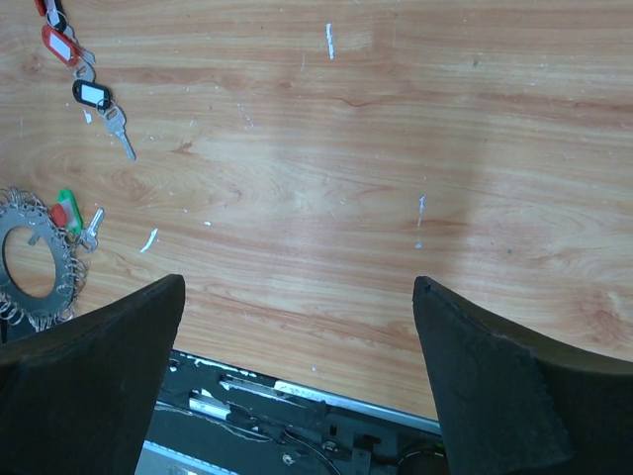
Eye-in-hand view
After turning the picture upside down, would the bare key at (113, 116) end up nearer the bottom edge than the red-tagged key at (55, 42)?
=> No.
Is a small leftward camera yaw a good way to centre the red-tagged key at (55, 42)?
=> Yes.
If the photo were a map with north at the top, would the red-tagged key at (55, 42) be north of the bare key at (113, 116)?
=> Yes.
